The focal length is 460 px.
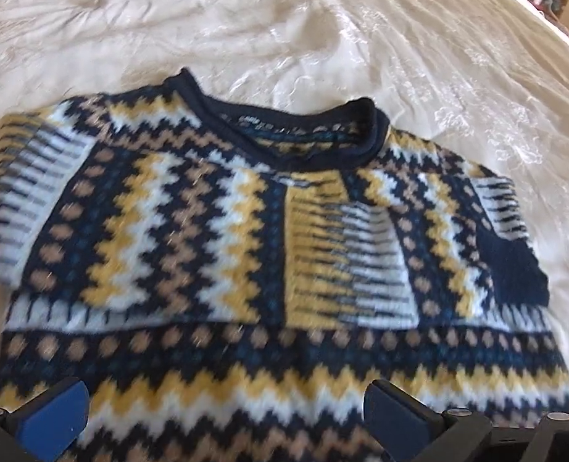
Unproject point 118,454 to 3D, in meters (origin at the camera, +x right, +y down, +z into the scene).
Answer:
(-0.074, 0.101, 0.181)

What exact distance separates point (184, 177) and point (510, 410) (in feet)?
0.871

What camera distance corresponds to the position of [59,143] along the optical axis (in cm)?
28.7

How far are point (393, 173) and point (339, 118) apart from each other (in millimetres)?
75

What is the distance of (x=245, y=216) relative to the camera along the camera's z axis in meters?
0.296

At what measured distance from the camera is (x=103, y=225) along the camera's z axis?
0.261m

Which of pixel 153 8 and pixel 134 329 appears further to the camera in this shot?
pixel 153 8

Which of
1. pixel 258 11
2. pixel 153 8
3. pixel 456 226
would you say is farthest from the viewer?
pixel 258 11

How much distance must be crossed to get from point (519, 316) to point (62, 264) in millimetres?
328

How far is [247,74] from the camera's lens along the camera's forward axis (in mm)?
420

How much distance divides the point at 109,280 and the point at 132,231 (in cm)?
3.5

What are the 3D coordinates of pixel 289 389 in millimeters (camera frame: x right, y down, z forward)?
(4, 84, 235)

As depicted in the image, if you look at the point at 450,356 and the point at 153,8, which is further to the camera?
the point at 153,8

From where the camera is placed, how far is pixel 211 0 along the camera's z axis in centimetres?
53.5

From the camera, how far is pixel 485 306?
312 mm

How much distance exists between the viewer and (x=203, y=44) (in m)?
0.444

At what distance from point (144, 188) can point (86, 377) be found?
0.419 feet

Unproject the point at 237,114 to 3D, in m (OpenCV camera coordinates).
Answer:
(-0.038, -0.099, 0.380)

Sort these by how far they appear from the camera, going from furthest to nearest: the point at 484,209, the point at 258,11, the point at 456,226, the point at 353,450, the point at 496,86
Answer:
the point at 496,86
the point at 258,11
the point at 484,209
the point at 456,226
the point at 353,450

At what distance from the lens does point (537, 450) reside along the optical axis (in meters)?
0.073

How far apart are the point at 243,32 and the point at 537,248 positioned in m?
0.382

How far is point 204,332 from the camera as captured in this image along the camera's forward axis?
241 millimetres
